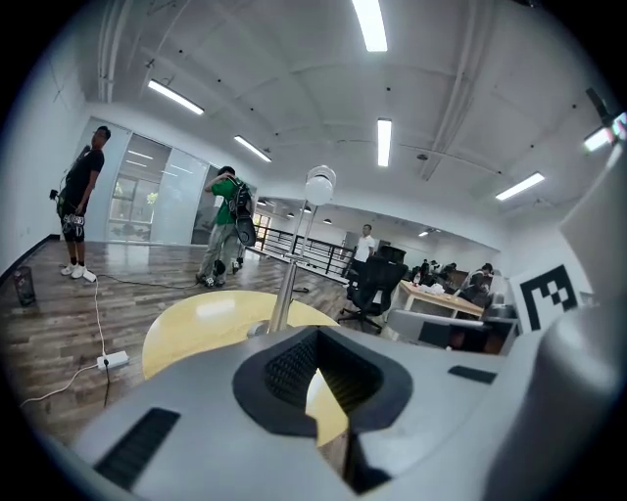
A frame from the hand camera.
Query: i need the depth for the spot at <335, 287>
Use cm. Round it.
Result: 364 cm.
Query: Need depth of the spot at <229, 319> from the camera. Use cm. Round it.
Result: 42 cm.
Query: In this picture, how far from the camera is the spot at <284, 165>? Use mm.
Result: 4762 mm.
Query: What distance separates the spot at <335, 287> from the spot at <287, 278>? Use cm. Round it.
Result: 345 cm.
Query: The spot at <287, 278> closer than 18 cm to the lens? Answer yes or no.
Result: No.
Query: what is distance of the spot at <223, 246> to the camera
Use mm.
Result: 1951 mm.
